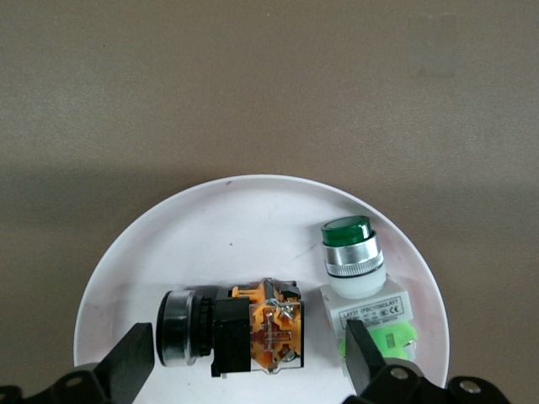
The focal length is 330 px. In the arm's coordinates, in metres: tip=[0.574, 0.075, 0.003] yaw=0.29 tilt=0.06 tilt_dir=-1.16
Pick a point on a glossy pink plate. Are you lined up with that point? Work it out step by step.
Glossy pink plate: at (253, 210)
Where the gripper would land: (251, 329)
Offset right in the image ≈ 0.002 m
Offset up in the image ≈ 0.060 m
Image right, in the arm's axes = (cos(yaw), sin(yaw)) = (cos(0.29), sin(0.29)) = (0.958, 0.286)
Image up, in the arm's axes = (-sin(yaw), cos(yaw)) = (-0.286, 0.958)
Move = offset right × image right + offset up × image up = 0.002 × (0.958, 0.286) + 0.060 × (-0.286, 0.958) = (-0.015, 0.058) m
Goal = tip + move = (0.574, 0.075) + (-0.015, 0.058) = (0.559, 0.133) m
Distance to move = √((-0.015)² + 0.058²) = 0.060 m
Lined up (within 0.02 m)? 0.060 ≥ 0.02, so no
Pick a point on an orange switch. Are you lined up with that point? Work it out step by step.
Orange switch: at (253, 328)
Where the gripper would land: (251, 329)
Offset right in the image ≈ 0.002 m
Offset up in the image ≈ 0.008 m
Image right, in the arm's axes = (cos(yaw), sin(yaw)) = (cos(0.29), sin(0.29)) = (0.958, 0.286)
Image up, in the arm's axes = (-sin(yaw), cos(yaw)) = (-0.286, 0.958)
Move = offset right × image right + offset up × image up = 0.002 × (0.958, 0.286) + 0.008 × (-0.286, 0.958) = (0.000, 0.008) m
Goal = tip + move = (0.574, 0.075) + (0.000, 0.008) = (0.574, 0.083) m
Distance to move = √(0.000² + 0.008²) = 0.008 m
Lined up (within 0.02 m)? 0.008 < 0.02, so yes
